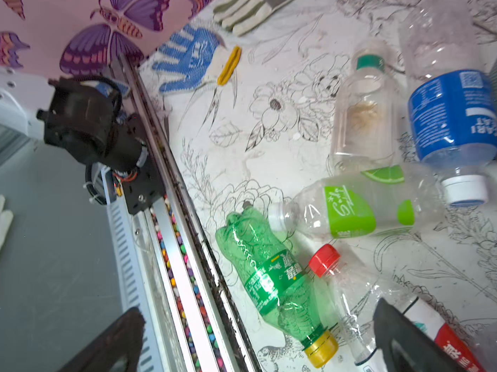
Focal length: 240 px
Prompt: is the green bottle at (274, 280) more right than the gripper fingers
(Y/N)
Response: Y

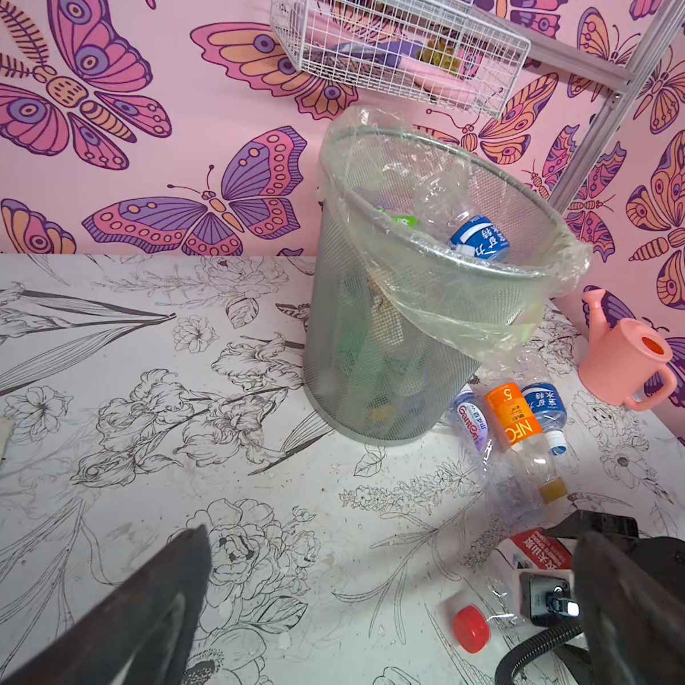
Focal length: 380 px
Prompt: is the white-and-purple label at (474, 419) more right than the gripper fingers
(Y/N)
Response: Y

